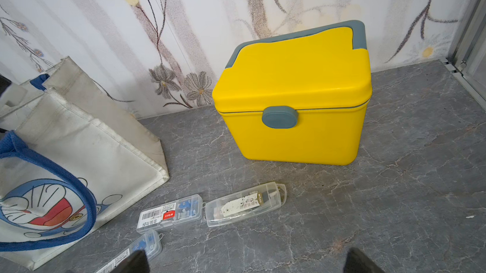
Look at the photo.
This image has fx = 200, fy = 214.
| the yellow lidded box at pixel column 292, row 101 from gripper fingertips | 0.194 meters |
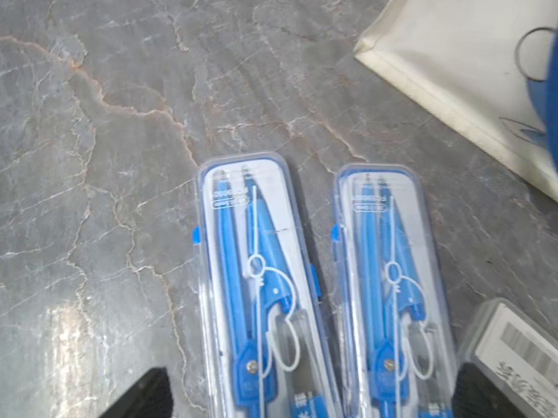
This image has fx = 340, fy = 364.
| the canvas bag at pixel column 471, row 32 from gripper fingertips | 0.177 meters |
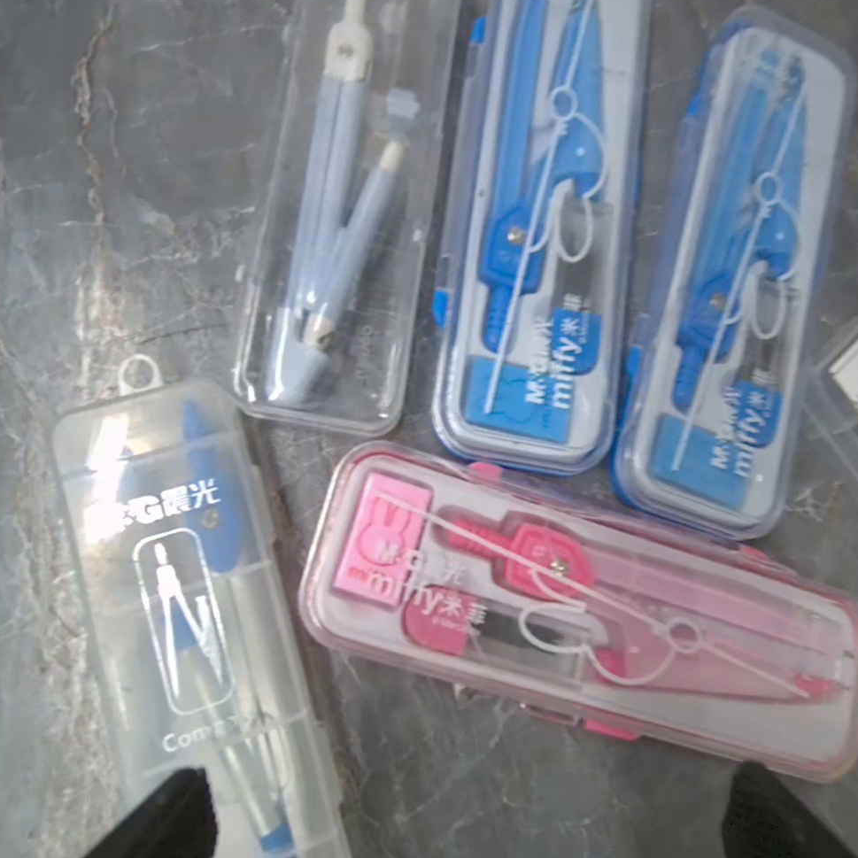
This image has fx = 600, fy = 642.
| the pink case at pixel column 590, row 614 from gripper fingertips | 0.074 meters |
